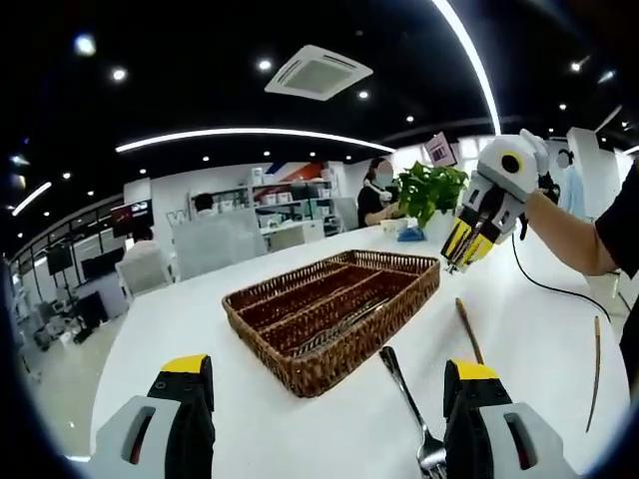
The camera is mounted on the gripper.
* **deeper object, the surface at (420, 358) vs the surface at (185, 285):** the surface at (185, 285)
* **the surface at (375, 176) camera depth:** 155.3 cm
* **the surface at (475, 217) z-depth:** 18.6 cm
* **far object the surface at (218, 177) vs the surface at (190, 273):** the surface at (218, 177)
* **camera range to the surface at (280, 129):** 334.8 cm
